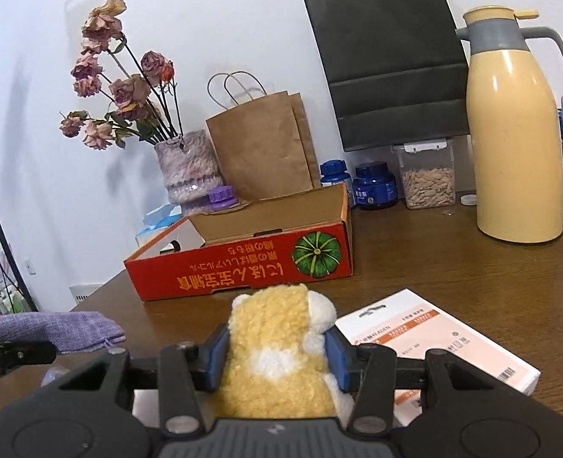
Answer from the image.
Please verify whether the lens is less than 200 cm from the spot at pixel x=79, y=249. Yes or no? yes
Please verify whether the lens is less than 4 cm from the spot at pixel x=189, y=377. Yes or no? no
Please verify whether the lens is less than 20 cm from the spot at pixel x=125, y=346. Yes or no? no
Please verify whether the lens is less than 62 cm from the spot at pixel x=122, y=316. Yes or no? yes
